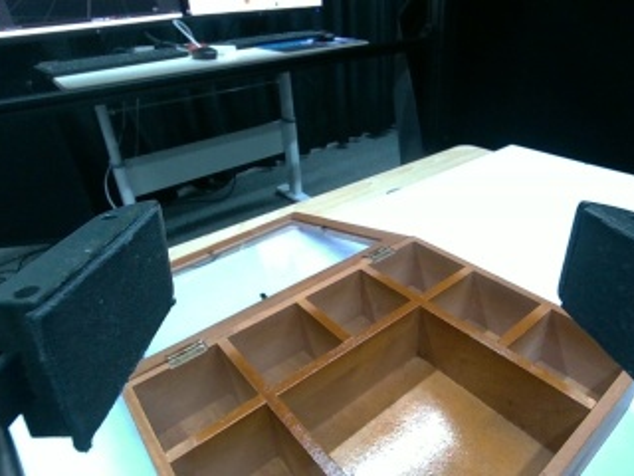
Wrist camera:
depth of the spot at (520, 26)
1.236 m
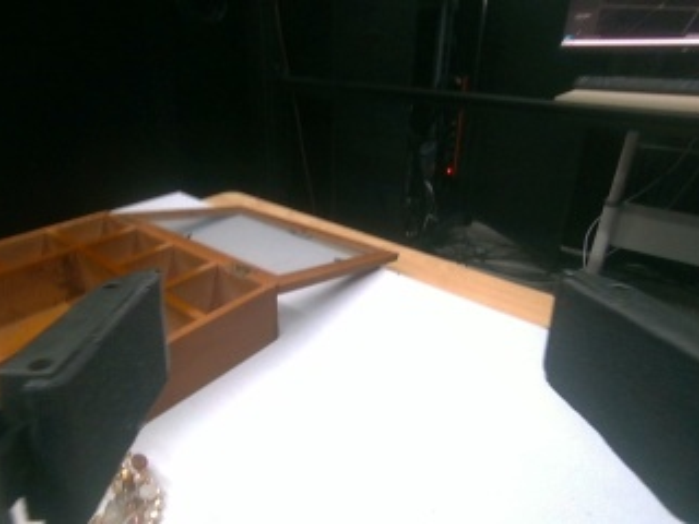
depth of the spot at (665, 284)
1.991 m
